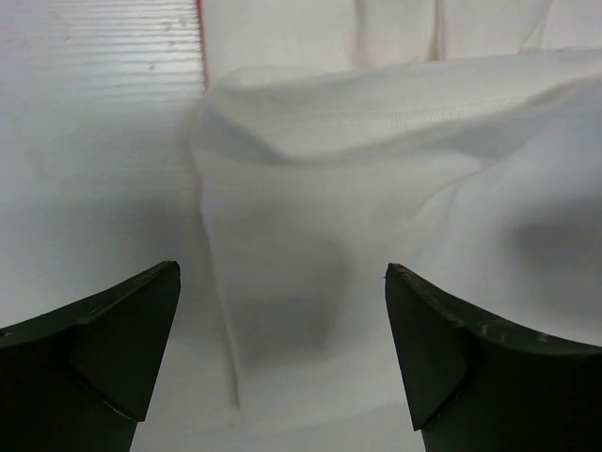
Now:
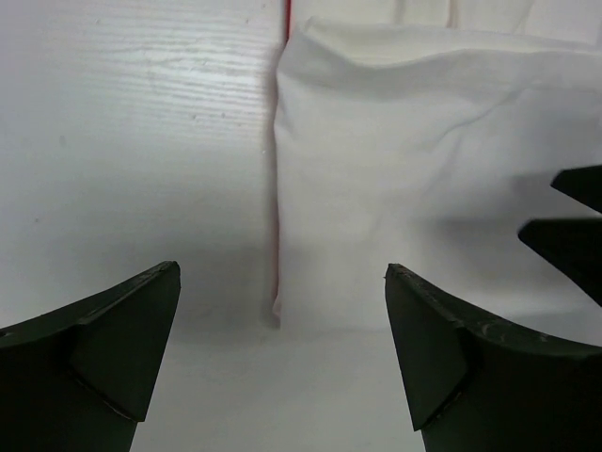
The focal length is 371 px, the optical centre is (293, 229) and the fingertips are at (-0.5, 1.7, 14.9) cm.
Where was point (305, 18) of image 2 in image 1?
[226, 71]
